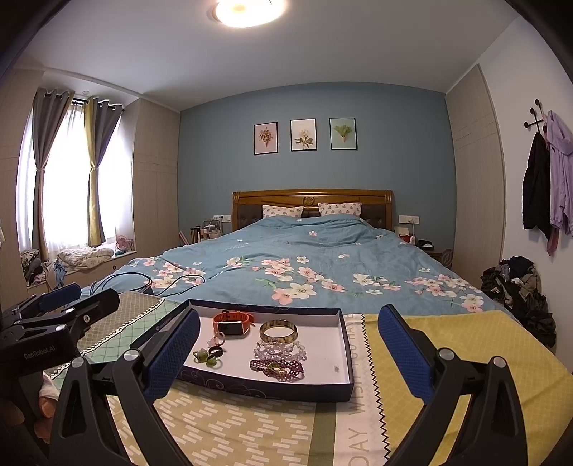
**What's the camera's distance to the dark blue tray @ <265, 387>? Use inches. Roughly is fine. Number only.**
8

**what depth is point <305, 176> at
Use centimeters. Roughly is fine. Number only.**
237

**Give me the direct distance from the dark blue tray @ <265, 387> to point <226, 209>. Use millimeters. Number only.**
2647

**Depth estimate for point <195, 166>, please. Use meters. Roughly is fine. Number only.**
2.66

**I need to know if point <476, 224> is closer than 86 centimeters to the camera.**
Nope

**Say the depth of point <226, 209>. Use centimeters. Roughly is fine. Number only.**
266

